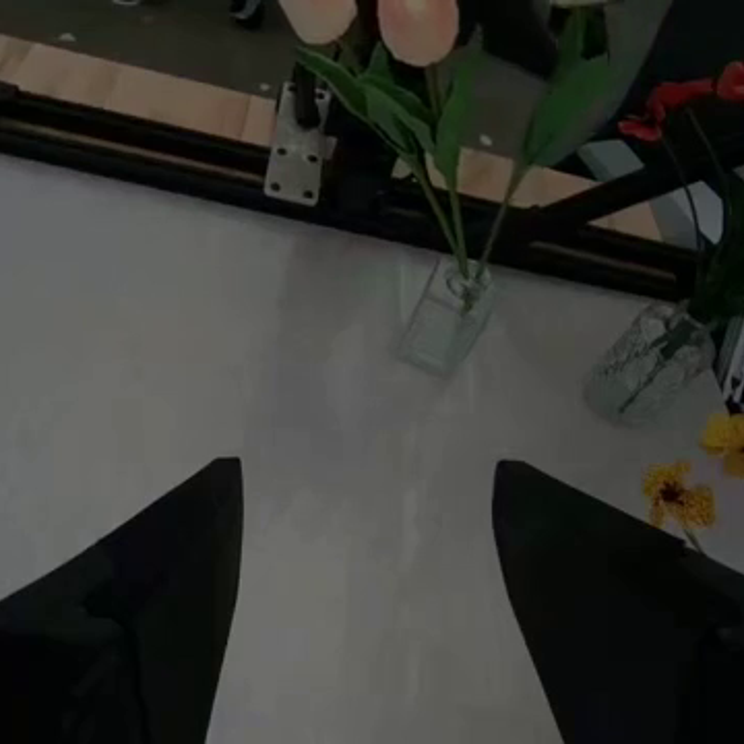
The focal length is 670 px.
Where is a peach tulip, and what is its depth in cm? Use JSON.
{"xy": [418, 32], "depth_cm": 28.3}
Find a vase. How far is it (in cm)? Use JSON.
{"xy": [652, 362], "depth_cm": 52.0}
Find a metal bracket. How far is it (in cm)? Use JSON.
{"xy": [294, 176], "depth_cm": 62.2}
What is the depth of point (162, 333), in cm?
51.7
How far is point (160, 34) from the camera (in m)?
2.34
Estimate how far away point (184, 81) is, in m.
0.71
